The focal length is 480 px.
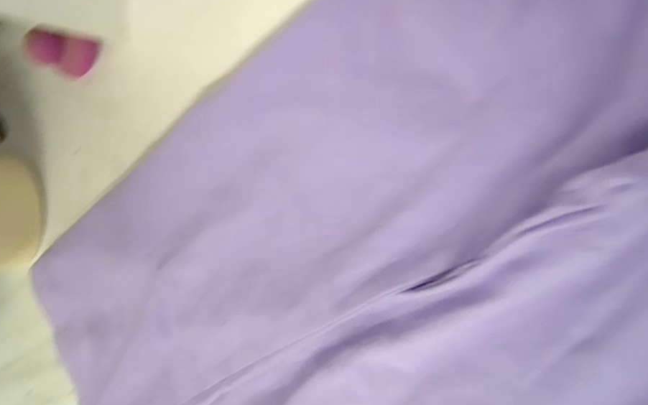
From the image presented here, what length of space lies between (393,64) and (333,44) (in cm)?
3.8

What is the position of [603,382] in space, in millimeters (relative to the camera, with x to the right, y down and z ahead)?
(114, 68, 211)

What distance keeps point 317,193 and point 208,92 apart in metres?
0.10

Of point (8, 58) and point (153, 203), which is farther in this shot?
point (8, 58)

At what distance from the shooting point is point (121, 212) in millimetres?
369

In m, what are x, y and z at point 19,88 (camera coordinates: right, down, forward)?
(-0.298, -0.104, 0.447)

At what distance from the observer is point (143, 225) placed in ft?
1.17

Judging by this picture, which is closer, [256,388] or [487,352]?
[487,352]

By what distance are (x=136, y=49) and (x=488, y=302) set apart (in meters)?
0.29

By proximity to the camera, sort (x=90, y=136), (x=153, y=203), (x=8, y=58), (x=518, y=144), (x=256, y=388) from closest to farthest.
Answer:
(x=518, y=144) < (x=256, y=388) < (x=153, y=203) < (x=90, y=136) < (x=8, y=58)

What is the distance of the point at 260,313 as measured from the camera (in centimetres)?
30.1

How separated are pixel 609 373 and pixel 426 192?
0.10 meters

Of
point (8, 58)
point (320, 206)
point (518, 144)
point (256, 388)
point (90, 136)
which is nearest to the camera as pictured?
point (518, 144)

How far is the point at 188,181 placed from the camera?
32.9 cm

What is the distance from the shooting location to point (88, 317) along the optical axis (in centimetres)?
39.8

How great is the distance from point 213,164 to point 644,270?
23.5cm

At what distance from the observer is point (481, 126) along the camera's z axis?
0.749ft

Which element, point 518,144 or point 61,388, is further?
point 61,388

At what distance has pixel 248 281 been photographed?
30.5cm

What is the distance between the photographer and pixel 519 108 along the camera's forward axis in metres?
0.22

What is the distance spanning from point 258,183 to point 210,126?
5.4 cm

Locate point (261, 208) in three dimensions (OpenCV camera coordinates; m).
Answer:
(-0.040, 0.003, 0.297)

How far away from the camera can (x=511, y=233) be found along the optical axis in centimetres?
22.5
